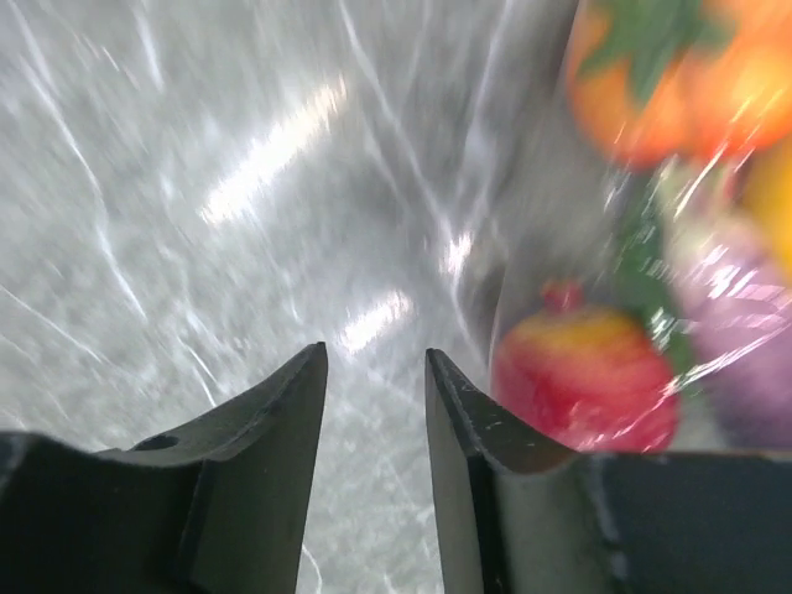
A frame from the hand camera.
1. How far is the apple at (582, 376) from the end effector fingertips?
Close to 3.0 in.
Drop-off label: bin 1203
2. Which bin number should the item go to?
Bin 1203
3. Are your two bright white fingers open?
They're open, but black, not white.
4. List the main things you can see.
Clear plastic, red, orange, yellow, green and purple produce-like items, a veined surface, two gripper fingers
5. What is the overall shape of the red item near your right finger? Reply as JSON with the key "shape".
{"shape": "round"}
